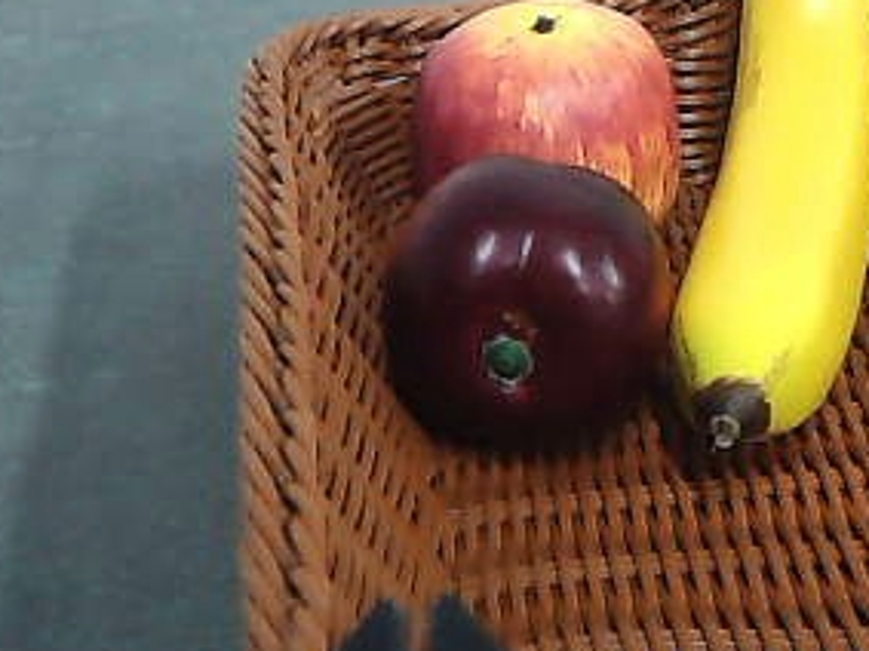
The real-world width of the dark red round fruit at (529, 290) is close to 61 millimeters.
